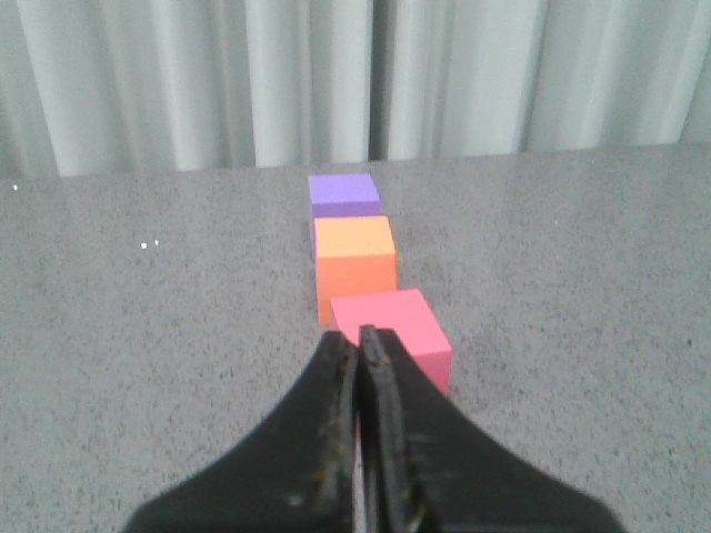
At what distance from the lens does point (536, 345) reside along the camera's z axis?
406 mm

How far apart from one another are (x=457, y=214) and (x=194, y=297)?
0.948 ft

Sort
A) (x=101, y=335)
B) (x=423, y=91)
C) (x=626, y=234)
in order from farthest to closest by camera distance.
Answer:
(x=423, y=91) → (x=626, y=234) → (x=101, y=335)

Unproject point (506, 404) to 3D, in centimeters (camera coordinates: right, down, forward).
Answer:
(9.7, 10.6, 35.6)

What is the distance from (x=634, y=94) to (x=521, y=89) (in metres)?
0.202

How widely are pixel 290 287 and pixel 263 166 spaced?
28.0 centimetres

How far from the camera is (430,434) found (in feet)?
0.248

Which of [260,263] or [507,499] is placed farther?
[260,263]

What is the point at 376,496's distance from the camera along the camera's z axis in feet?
0.288

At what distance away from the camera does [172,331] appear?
0.414 meters

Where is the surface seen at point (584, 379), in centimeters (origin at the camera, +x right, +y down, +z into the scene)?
(15.7, 9.4, 37.7)

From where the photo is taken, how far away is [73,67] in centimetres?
61.3

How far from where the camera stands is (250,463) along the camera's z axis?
68 mm

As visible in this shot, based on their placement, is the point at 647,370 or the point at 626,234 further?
the point at 626,234

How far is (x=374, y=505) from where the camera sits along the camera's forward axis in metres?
0.089

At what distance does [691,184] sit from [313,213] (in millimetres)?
484

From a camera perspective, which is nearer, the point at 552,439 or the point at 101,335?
the point at 552,439

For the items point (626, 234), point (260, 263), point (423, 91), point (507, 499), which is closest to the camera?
point (507, 499)

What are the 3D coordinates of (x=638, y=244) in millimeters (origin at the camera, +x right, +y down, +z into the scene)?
(276, 3, 539)

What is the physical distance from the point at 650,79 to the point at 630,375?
21.90 inches

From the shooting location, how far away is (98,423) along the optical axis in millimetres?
337

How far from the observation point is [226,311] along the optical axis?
0.436 m

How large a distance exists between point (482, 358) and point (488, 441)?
1.086 ft
